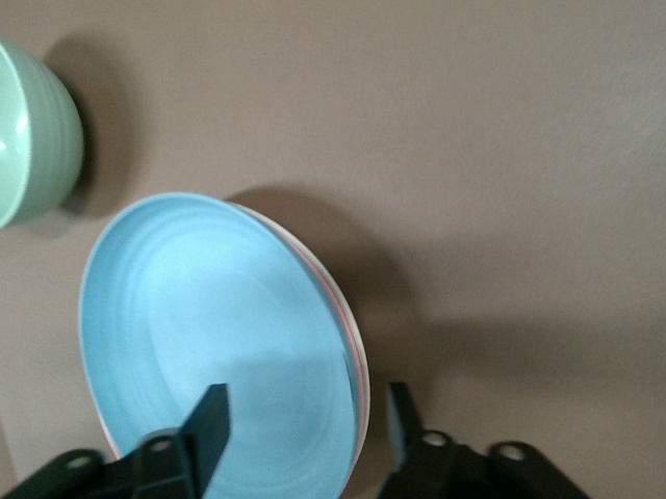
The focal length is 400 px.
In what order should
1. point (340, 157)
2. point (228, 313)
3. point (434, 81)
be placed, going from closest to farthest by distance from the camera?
point (434, 81) → point (340, 157) → point (228, 313)

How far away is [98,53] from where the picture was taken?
0.291 meters

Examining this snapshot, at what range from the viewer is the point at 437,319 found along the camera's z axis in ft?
0.692

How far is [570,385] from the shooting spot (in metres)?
0.189

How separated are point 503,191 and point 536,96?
45 mm

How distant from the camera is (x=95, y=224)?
1.033 feet

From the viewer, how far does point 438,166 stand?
0.662 ft

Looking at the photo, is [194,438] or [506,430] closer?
[194,438]

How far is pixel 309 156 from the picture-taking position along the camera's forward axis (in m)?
0.231

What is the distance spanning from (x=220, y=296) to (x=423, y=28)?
0.190 m

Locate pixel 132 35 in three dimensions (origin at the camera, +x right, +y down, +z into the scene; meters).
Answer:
(-0.140, -0.149, 0.275)

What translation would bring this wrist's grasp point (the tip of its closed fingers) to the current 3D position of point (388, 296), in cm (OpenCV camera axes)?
(4.0, -3.5, 5.7)

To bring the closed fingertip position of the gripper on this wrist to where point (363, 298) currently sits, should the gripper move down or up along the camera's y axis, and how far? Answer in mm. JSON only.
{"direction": "up", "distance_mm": 33}

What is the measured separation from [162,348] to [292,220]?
0.135 m

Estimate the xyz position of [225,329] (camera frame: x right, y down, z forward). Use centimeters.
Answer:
(-7.0, 5.0, 25.7)

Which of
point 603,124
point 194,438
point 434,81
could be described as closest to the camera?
point 194,438

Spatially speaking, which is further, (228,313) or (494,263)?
(228,313)

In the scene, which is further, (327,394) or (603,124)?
(327,394)

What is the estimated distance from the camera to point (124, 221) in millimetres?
230

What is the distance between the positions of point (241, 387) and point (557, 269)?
0.194m

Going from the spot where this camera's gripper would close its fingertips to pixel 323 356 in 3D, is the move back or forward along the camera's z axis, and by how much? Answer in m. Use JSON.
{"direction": "forward", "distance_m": 0.064}

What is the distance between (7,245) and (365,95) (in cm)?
36.4

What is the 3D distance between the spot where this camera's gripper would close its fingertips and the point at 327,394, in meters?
0.069

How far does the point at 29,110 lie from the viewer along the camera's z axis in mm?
240

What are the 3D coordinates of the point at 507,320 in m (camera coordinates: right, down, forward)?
(0.084, 0.034, 0.197)

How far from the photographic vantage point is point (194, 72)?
0.844ft

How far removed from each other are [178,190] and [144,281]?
0.213 ft
